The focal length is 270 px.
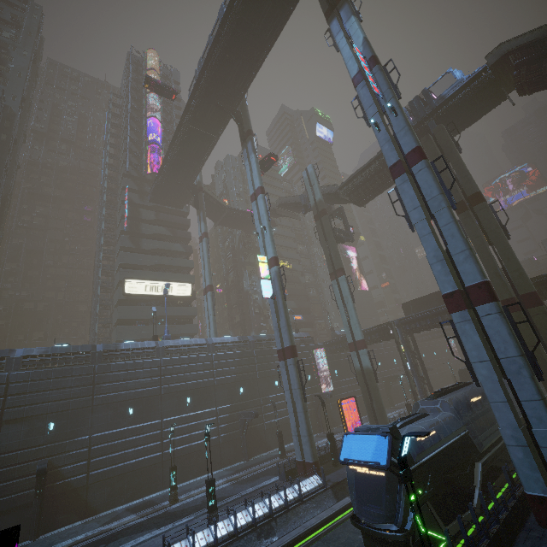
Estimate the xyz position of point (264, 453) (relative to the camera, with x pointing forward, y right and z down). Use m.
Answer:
(32.19, -1.06, 21.17)

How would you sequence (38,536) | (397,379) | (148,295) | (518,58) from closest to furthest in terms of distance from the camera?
(38,536) → (518,58) → (148,295) → (397,379)

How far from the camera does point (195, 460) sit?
2806 cm

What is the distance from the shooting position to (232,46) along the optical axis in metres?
29.4

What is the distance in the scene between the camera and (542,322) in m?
19.3

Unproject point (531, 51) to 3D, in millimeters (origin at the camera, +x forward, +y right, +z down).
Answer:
(22625, 21317, -18347)

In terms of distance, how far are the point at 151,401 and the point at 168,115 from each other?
60174 mm

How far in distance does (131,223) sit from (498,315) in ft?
162

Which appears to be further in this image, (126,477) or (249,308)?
(249,308)

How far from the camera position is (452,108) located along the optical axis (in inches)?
1066

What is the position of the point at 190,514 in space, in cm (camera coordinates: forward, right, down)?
(1916, -584, 1685)

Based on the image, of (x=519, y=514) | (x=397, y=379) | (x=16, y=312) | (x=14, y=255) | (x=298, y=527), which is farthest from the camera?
(x=14, y=255)

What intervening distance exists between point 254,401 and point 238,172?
2087 inches

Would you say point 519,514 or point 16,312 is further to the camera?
point 16,312

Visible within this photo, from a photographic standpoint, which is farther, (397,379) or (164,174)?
(397,379)

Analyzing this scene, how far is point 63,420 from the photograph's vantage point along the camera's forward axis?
2355 centimetres

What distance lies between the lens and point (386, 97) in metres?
18.9

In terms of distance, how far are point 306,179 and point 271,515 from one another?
38.1 meters

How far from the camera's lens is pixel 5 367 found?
23.0 meters

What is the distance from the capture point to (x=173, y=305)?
46.3m

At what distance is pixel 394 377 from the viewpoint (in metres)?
48.2

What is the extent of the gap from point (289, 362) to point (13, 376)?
75.8 ft

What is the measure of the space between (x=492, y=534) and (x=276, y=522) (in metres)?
11.2
